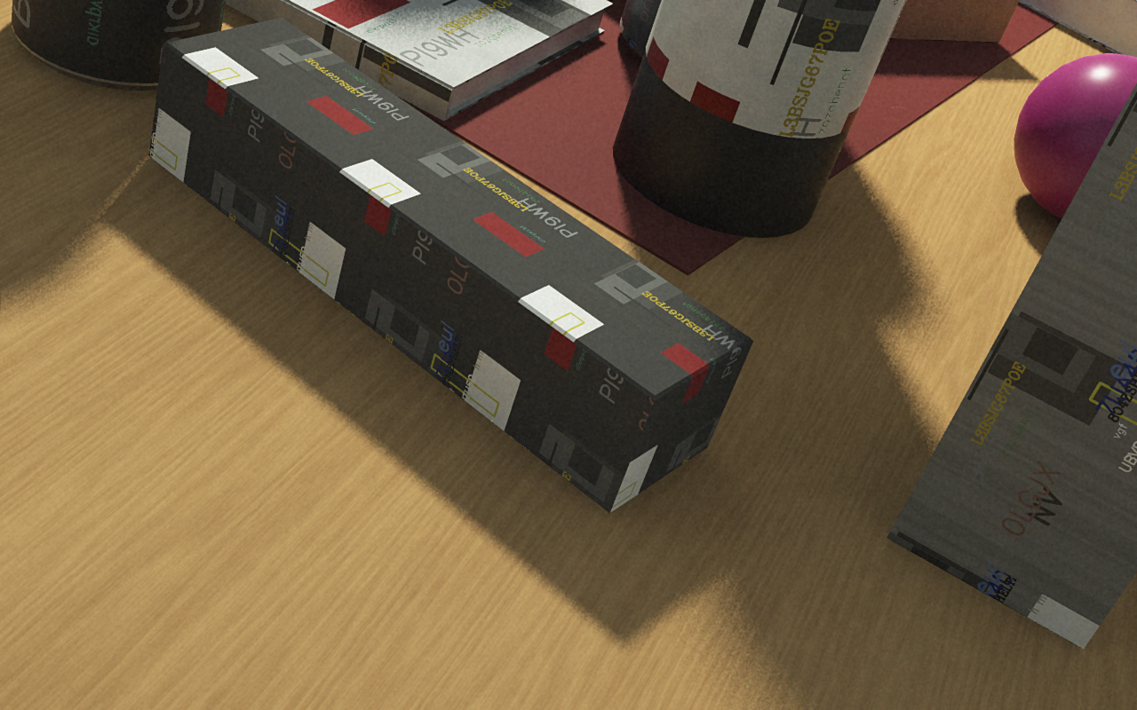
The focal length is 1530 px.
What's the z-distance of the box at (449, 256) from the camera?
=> Somewhere near 396 mm.
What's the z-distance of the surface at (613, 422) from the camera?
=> Somewhere near 380 mm.
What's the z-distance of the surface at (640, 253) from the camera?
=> Somewhere near 497 mm.
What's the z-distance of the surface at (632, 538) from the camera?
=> Somewhere near 387 mm.
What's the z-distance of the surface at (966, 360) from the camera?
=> Somewhere near 500 mm.
